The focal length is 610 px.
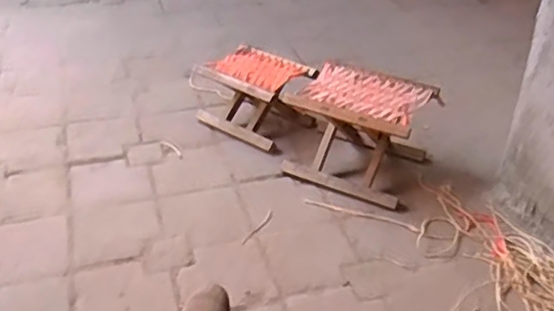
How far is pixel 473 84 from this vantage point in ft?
7.598

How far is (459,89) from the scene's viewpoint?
2.261 meters

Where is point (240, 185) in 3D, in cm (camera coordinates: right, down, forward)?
(-9.6, 7.9, 161.6)

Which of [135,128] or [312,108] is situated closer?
[312,108]

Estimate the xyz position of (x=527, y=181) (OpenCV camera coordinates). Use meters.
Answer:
(0.615, 0.063, 1.490)

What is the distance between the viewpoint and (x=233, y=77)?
1.706 meters

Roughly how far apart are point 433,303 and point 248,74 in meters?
0.813

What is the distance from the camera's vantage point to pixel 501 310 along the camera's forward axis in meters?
1.260

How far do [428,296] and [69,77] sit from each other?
1406 millimetres

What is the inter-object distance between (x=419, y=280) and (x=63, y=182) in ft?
3.044

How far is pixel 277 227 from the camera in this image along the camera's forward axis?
4.797 ft

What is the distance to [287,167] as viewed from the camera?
64.72 inches

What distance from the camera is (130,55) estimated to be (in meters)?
2.245

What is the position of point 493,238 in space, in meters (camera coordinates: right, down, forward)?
(0.518, 0.199, 1.457)

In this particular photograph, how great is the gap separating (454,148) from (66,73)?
1310 millimetres

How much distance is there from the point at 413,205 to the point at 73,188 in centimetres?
87.4

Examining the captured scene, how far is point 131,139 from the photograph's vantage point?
5.801 feet

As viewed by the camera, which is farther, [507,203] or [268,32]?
[268,32]

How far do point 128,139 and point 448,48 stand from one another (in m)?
1.525

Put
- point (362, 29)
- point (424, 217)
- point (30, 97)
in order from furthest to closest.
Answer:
1. point (362, 29)
2. point (30, 97)
3. point (424, 217)

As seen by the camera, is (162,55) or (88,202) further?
(162,55)

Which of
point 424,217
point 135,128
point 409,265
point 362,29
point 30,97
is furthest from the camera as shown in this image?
point 362,29

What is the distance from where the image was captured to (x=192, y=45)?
7.611ft
